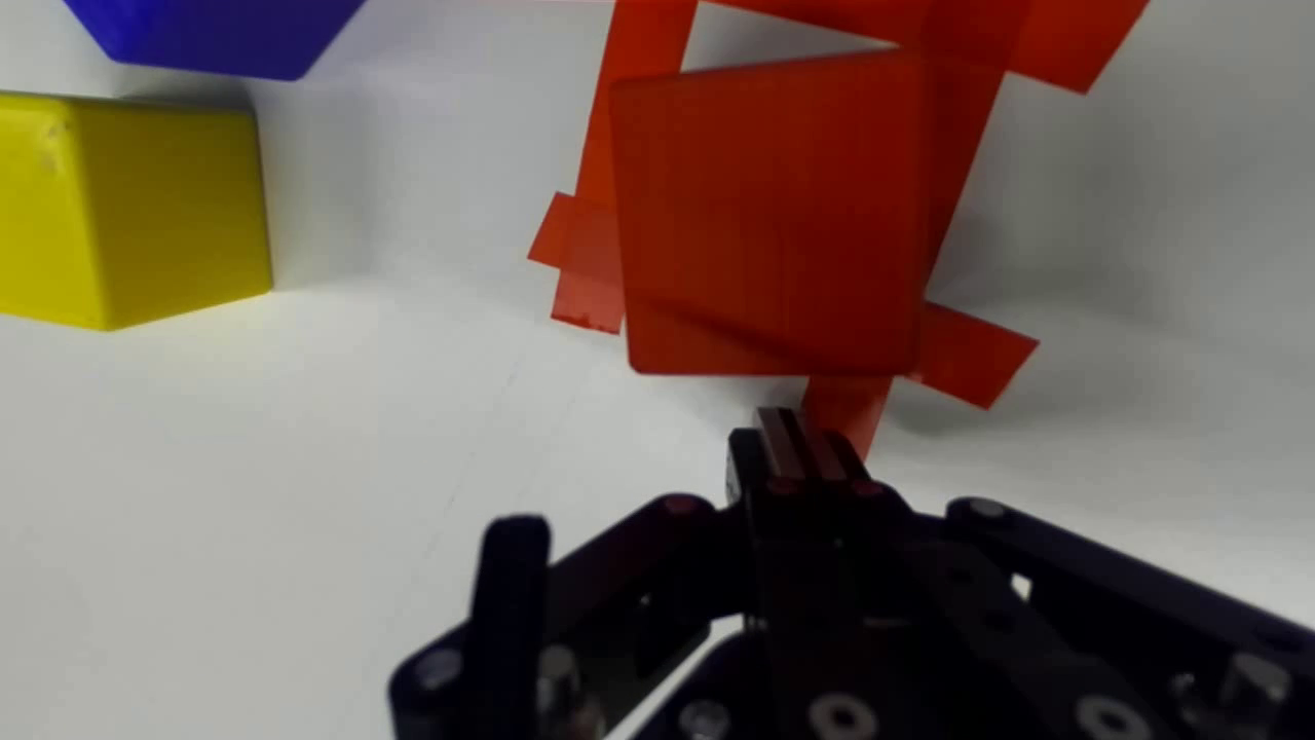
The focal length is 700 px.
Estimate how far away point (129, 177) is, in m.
0.156
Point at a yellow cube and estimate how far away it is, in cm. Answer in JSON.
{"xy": [154, 206], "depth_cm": 16.2}
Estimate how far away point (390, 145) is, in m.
0.179
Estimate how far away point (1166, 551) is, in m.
0.157
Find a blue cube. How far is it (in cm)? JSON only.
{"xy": [221, 31], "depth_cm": 14.6}
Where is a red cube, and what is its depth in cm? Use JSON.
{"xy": [772, 215], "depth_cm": 11.0}
